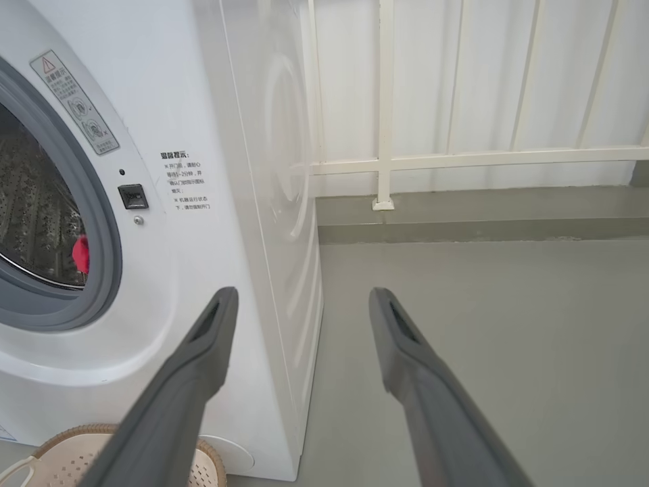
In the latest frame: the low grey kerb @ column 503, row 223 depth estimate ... 113.5 cm
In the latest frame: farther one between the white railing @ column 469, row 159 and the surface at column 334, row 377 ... The white railing @ column 469, row 159
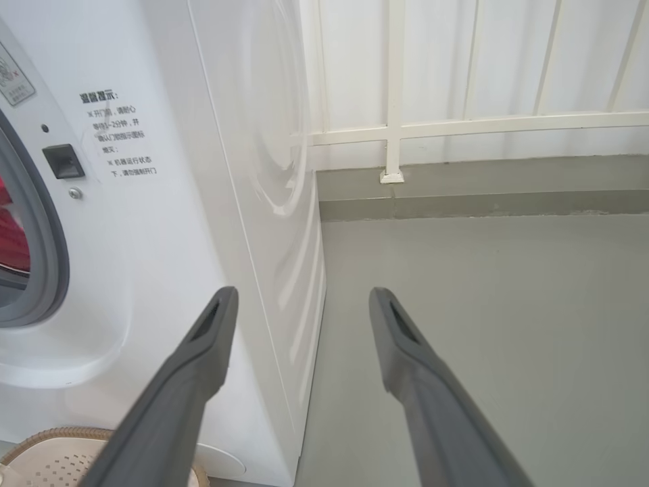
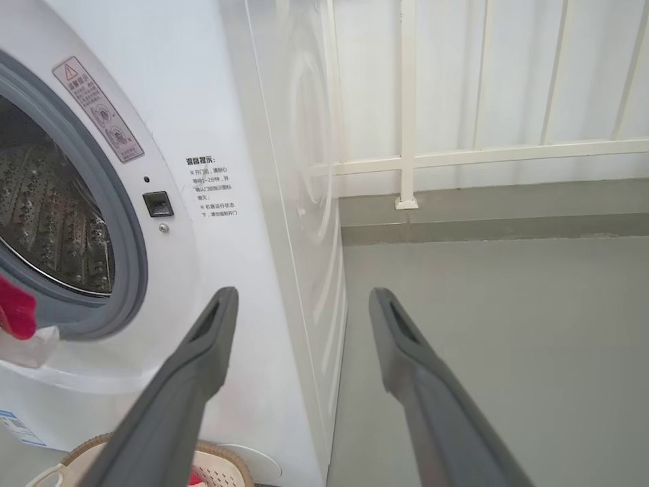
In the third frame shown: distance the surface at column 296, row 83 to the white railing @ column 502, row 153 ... 100.2 cm
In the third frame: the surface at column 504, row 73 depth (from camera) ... 113.4 cm
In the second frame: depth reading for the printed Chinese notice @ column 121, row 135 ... 18.3 cm
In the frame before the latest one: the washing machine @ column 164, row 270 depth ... 23.3 cm
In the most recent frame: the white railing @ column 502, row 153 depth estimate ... 116.4 cm
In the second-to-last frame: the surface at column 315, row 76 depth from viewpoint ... 111.2 cm
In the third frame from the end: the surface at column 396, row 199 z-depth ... 137.1 cm
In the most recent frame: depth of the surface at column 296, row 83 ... 38.0 cm
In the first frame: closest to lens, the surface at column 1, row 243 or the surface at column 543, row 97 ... The surface at column 1, row 243
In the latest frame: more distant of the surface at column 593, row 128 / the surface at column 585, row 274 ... The surface at column 593, row 128
